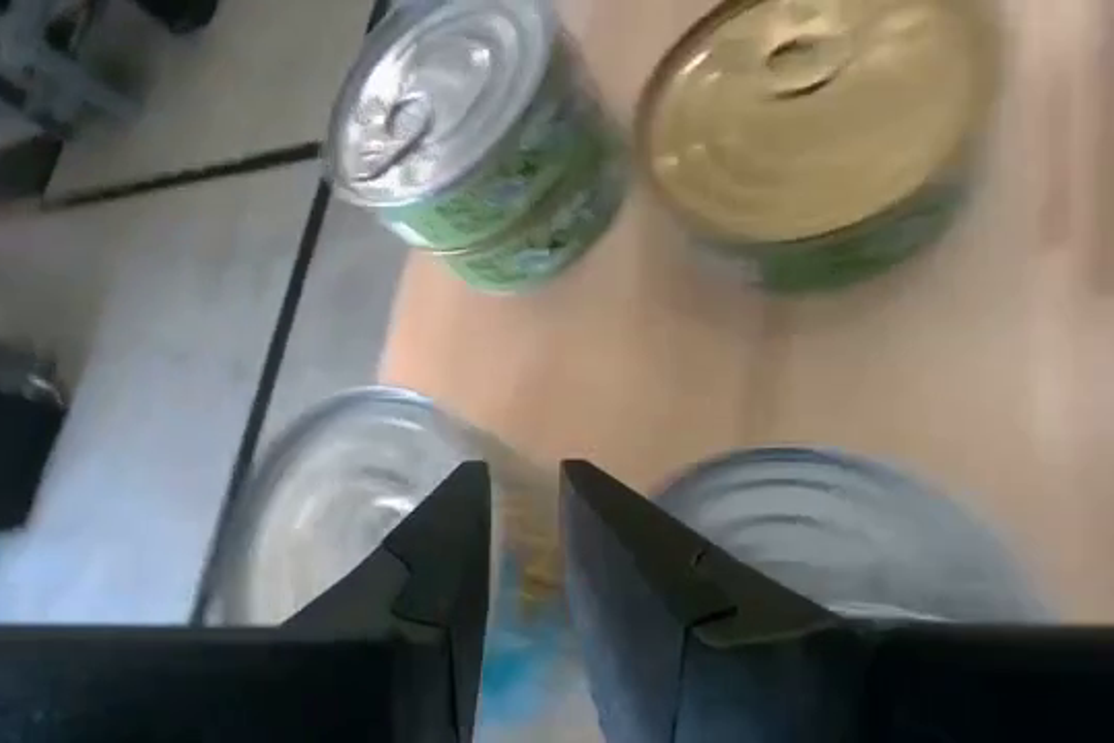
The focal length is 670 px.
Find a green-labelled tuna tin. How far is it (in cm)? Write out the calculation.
Pixel: (469, 120)
Opposite edges: (332, 180), (574, 59)
Apparent size = sqrt((574 - 332)^2 + (180 - 59)^2) = 271 px
Physical size ≈ 8.3 cm
Distance from the camera = focal length * physical size / apparent size = 670 * 8.3 / 271 = 20.5 cm
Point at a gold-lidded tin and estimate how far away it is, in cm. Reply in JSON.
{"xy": [817, 102], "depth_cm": 16.7}
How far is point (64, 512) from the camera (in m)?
2.304
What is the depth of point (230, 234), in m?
2.319
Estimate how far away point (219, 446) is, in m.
1.954
